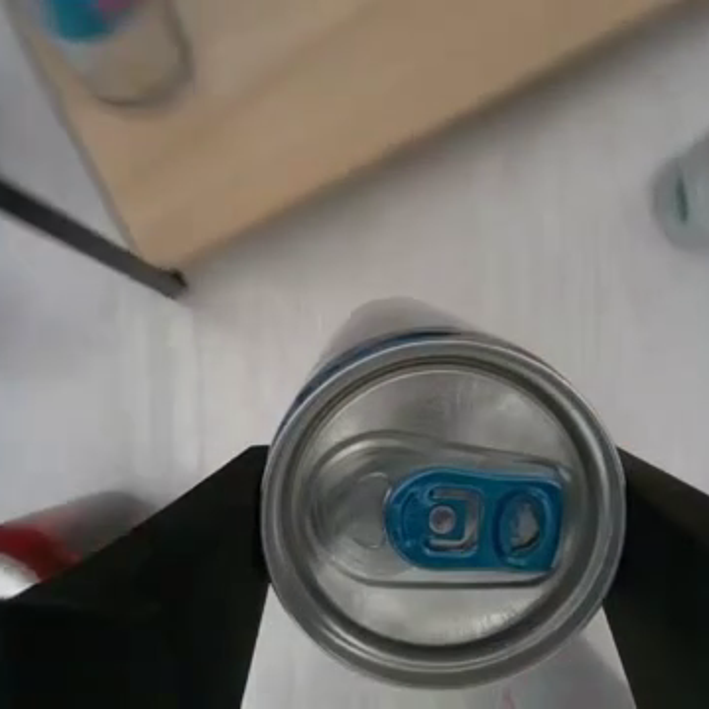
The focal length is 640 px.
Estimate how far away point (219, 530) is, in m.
0.074
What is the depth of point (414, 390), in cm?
8.6
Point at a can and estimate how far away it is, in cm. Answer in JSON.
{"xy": [444, 503], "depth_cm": 8.3}
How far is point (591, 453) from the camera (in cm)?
8.6
